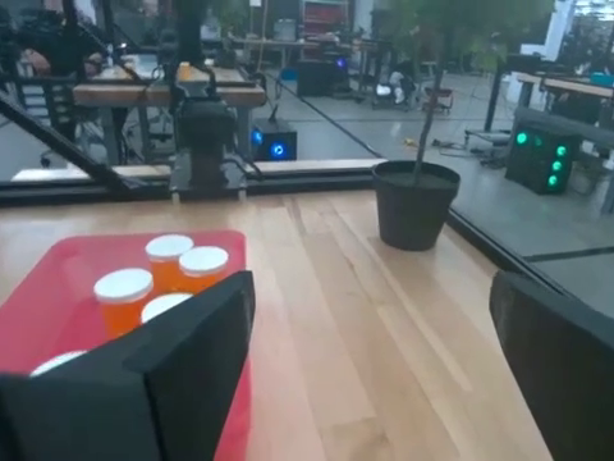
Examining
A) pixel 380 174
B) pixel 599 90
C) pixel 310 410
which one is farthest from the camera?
pixel 599 90

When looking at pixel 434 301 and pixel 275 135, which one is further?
pixel 275 135

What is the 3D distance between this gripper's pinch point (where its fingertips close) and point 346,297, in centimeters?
36.4

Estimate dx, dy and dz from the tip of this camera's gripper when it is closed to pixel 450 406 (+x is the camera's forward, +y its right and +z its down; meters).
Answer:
(0.223, 0.100, 0.126)

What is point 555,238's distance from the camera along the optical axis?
2.37 metres

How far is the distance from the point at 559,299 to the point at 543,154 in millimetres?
3416

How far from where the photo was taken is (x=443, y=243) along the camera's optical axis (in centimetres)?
59.0

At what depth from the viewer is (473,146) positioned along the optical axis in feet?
12.75

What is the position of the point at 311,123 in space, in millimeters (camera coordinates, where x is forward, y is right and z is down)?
(4083, 53, -1051)

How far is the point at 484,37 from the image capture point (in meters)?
0.43

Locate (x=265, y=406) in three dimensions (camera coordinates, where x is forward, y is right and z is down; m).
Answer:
(0.332, -0.032, 0.140)

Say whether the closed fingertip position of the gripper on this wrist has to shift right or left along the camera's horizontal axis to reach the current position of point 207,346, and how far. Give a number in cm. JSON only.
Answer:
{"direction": "left", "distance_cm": 3.6}

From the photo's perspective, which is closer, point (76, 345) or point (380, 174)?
point (76, 345)

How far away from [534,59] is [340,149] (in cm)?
193.4

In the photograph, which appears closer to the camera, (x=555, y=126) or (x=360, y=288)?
(x=360, y=288)

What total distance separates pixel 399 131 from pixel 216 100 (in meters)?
3.49

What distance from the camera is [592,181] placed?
3020mm

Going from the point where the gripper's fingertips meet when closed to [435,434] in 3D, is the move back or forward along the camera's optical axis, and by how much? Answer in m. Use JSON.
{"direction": "forward", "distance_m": 0.200}

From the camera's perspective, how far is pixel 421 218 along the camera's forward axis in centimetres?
53.2

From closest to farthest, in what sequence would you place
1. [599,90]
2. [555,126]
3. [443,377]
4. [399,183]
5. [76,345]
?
1. [443,377]
2. [76,345]
3. [399,183]
4. [599,90]
5. [555,126]

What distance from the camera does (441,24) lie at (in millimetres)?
431

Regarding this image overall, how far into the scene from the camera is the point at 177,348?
0.07m

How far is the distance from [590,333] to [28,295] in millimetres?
423

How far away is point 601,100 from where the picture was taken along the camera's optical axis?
276.2 cm

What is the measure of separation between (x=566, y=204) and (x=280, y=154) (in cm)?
211.8

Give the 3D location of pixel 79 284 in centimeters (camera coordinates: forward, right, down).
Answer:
(44.1, -23.2, 5.6)

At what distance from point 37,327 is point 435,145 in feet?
12.96
